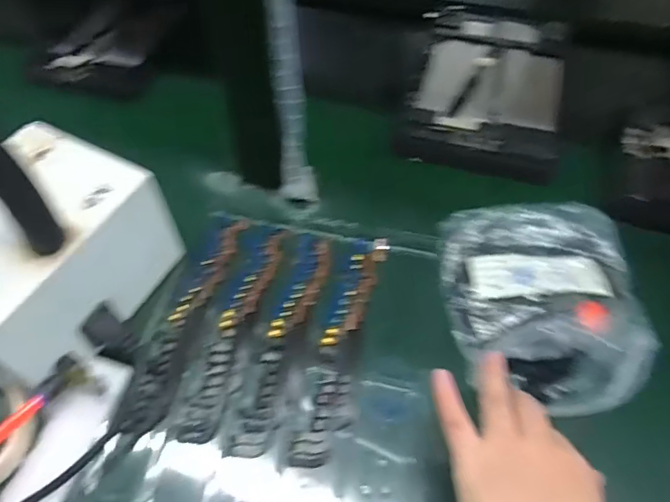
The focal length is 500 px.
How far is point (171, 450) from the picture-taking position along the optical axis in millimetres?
339

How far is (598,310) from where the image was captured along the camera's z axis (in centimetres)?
38.7

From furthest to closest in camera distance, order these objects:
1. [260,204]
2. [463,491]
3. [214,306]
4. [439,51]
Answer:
1. [439,51]
2. [260,204]
3. [214,306]
4. [463,491]

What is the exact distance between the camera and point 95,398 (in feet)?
1.14

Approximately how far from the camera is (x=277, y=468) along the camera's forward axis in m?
0.34

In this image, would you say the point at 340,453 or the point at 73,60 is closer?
the point at 340,453

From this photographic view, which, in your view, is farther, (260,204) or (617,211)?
(617,211)

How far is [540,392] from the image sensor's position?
0.37 meters

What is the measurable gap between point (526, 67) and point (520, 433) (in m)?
0.42

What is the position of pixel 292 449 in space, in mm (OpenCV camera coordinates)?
(-30, 137, 347)

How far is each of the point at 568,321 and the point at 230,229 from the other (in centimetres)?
28.3

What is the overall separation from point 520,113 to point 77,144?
1.370 feet

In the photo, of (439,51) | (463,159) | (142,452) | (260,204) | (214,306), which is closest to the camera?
(142,452)

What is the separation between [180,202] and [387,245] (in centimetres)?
19.4

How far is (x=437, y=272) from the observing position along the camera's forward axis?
42.0cm

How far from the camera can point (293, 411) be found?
359 mm

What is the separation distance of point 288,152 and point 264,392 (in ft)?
0.65

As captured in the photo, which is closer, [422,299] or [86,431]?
[86,431]

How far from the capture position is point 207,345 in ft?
1.26

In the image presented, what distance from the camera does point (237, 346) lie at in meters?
0.39

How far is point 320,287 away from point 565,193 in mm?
321

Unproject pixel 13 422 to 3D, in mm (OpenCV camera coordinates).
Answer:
(-213, 114, 319)

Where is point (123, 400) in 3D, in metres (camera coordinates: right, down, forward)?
(-0.154, 0.109, 0.357)
